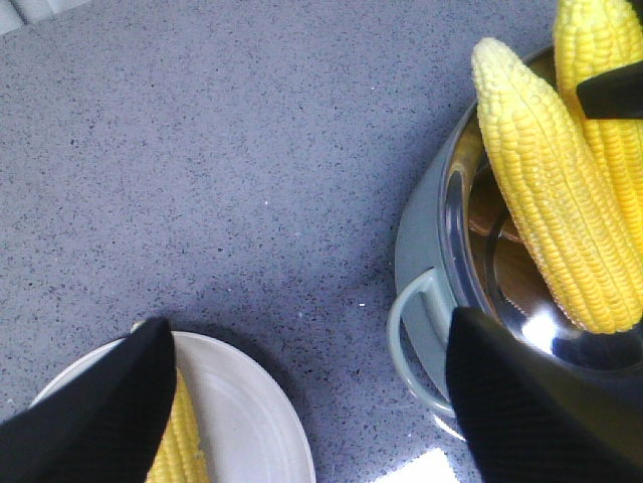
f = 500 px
left or right to line up w/ the white plate? -> left
Along the gripper's pointing direction, how far is the fingertip plane from the corn @ (568,220)? Measure in inches. Roughly is fine. Number only. -> 5
Looking at the gripper, is the corn @ (568,220) off to its left or its right? -> right
The white plate: how far in front of the fingers, along the direction the hand points? Measure in inches. Roughly is fine. Number only. -> 6
